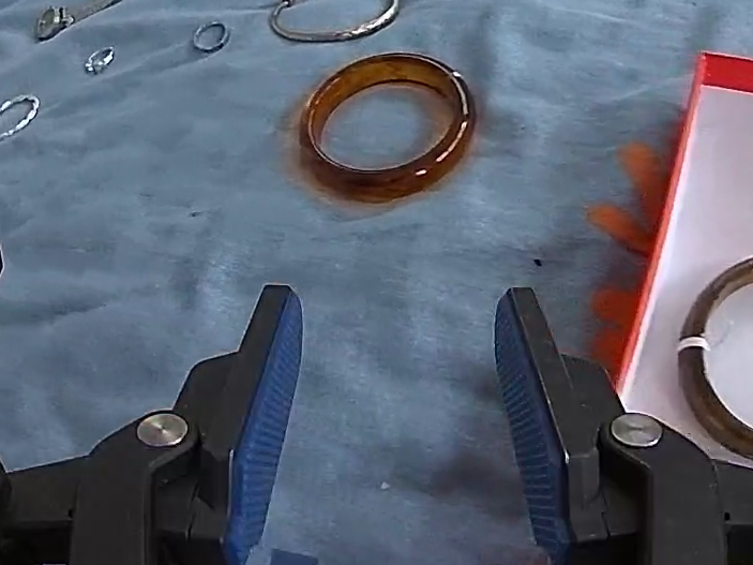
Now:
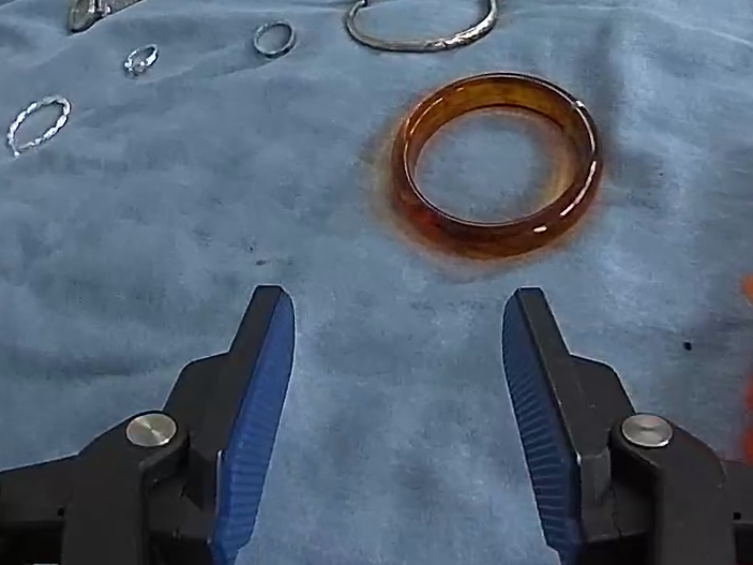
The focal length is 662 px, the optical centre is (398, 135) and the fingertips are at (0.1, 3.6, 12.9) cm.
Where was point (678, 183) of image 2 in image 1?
[538, 135]
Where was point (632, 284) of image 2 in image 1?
[491, 214]
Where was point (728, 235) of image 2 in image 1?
[579, 174]
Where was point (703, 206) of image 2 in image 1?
[559, 152]
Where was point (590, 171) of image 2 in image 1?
[461, 127]
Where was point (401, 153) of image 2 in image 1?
[307, 121]
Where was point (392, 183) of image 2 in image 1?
[300, 145]
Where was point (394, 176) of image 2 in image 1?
[302, 140]
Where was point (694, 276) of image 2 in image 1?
[545, 206]
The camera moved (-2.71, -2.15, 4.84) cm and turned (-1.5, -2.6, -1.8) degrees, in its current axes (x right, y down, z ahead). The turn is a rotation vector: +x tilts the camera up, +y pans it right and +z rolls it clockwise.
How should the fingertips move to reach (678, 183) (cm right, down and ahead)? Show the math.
Same point in image 1: (538, 135)
Lens distortion: too large to triangulate
Depth: about 21.1 cm
Right of the camera: about 9.6 cm
Down from the camera: about 1.6 cm
Offset = (right, down, depth) - fingertips = (9.6, 1.6, 21.1) - (0.1, 3.6, 12.9) = (9.5, -2.0, 8.2) cm
Between the fingers? no
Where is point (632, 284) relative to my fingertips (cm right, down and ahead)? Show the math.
Same point in image 1: (491, 214)
Lens distortion: too large to triangulate
Depth: about 19.0 cm
Right of the camera: about 7.2 cm
Down from the camera: about 4.6 cm
Offset = (right, down, depth) - fingertips = (7.2, 4.6, 19.0) - (0.1, 3.6, 12.9) = (7.1, 1.0, 6.1) cm
Between the fingers? no
